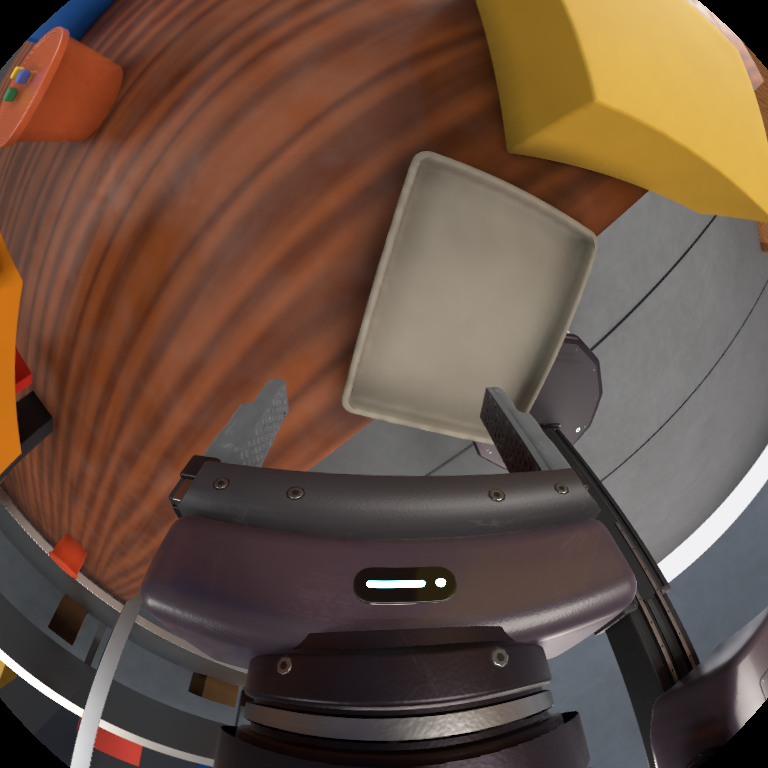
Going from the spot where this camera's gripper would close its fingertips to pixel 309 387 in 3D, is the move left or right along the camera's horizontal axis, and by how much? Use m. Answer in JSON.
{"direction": "left", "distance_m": 0.058}

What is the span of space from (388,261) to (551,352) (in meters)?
0.13

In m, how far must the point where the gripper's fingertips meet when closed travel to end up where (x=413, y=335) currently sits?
0.06

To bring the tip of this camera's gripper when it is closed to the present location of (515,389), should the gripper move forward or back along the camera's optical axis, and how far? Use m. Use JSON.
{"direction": "forward", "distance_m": 0.056}

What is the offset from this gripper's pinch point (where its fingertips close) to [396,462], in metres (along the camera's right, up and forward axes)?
(0.053, -0.334, 1.111)

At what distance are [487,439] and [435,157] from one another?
20.1cm

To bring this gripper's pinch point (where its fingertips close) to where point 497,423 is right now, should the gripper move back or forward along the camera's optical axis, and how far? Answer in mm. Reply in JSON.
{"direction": "back", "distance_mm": 21}

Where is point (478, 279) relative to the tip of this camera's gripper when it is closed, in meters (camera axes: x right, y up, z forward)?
(0.061, 0.078, 0.020)

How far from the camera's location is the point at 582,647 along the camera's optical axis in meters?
3.76

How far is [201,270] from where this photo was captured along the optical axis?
0.588 ft

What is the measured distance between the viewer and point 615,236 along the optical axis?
842mm

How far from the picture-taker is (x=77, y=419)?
23.6 cm

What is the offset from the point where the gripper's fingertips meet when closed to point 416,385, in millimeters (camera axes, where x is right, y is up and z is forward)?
(22, 7, 53)

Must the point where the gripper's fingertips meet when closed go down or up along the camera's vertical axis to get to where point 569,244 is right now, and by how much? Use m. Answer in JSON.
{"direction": "up", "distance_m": 0.109}

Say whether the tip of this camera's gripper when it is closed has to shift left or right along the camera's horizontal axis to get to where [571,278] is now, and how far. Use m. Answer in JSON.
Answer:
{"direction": "right", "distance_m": 0.135}

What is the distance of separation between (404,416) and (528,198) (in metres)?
0.17

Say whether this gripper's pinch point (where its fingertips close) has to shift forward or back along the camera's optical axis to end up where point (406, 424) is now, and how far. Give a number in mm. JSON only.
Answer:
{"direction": "forward", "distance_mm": 50}

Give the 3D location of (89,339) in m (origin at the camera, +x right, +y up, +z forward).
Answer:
(-0.297, 0.045, 0.194)

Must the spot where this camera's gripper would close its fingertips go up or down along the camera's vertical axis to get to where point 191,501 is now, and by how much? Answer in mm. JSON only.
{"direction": "down", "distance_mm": 21}

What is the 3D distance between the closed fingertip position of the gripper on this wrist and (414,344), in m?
0.06
